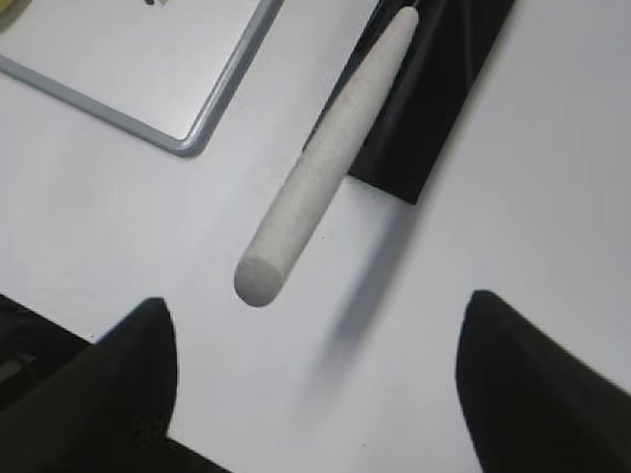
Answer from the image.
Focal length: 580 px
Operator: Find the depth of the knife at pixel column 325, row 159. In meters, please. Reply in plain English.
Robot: 0.209 m.
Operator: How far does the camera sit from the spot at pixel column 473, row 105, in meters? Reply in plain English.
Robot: About 0.361 m from the camera.
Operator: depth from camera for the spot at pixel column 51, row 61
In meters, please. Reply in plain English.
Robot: About 0.377 m from the camera.
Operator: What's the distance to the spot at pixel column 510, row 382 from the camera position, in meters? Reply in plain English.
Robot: The camera is 0.094 m from the spot at pixel column 510, row 382.
